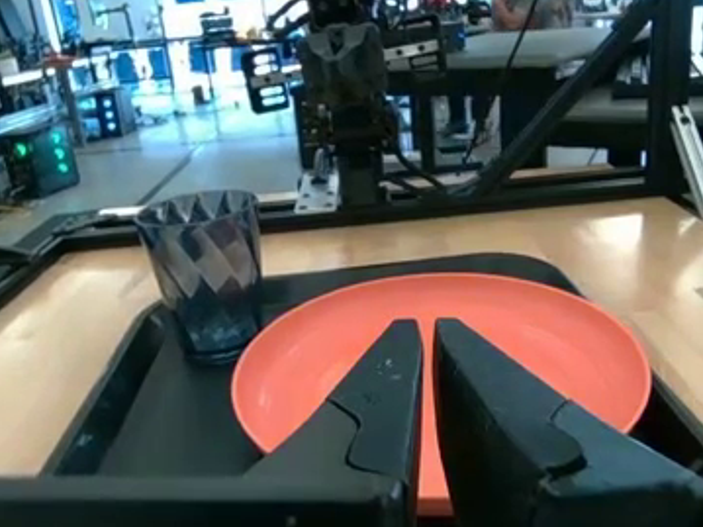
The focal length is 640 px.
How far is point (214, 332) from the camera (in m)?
0.491
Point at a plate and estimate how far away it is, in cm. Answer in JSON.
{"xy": [559, 335], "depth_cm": 43.7}
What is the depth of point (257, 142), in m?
5.437
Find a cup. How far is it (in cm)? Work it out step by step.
Pixel: (198, 228)
Endpoints: (157, 281), (259, 274)
Span in pixels = √((259 − 157)² + (281 − 274)²) = 102 px
Real span ≈ 7.6 cm
Depth = focal length × real span ÷ span in pixels = 640 × 7.6 ÷ 102 = 47.7 cm
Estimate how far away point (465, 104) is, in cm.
107.5
